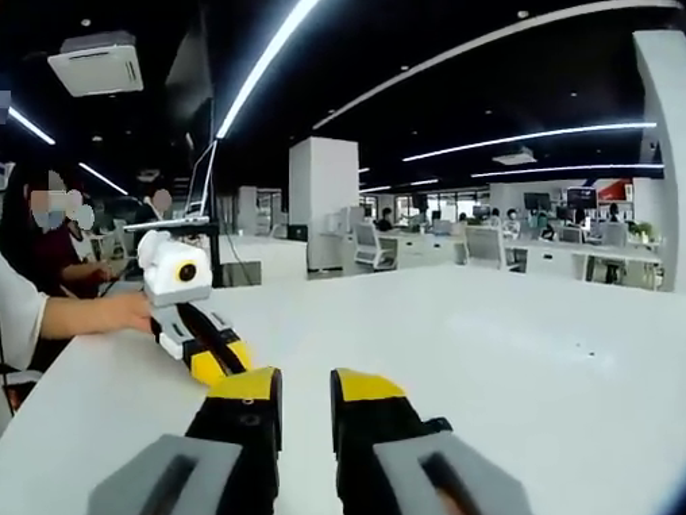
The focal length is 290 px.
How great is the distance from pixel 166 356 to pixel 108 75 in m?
3.18

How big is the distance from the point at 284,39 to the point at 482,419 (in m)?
2.80

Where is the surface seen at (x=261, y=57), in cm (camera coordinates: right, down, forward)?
(-75.1, -198.7, 223.3)

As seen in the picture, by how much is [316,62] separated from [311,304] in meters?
3.12

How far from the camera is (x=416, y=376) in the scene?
284 mm

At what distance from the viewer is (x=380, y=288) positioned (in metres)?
0.71

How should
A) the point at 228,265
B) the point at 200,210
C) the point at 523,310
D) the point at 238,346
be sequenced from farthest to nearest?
the point at 228,265
the point at 200,210
the point at 523,310
the point at 238,346

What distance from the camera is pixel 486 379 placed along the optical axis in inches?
10.25

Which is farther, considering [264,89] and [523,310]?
[264,89]

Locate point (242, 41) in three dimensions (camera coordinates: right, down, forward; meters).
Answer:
(-0.935, -2.170, 2.113)

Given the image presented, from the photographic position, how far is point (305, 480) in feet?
0.47

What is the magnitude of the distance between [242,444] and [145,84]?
382.8 centimetres

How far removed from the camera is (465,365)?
29.7 centimetres

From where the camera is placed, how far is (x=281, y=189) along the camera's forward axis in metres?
5.70

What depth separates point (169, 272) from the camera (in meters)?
0.26

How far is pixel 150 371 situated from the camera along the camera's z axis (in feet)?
0.83

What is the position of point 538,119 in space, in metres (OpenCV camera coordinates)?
(3.068, -2.025, 3.225)

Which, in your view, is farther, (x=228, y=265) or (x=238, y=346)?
(x=228, y=265)

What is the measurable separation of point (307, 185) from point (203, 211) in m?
4.42

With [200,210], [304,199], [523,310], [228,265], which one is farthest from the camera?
[304,199]

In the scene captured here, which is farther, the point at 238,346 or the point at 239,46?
the point at 239,46

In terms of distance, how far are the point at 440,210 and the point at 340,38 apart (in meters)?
3.69

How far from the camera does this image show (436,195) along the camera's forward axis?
16.939 ft
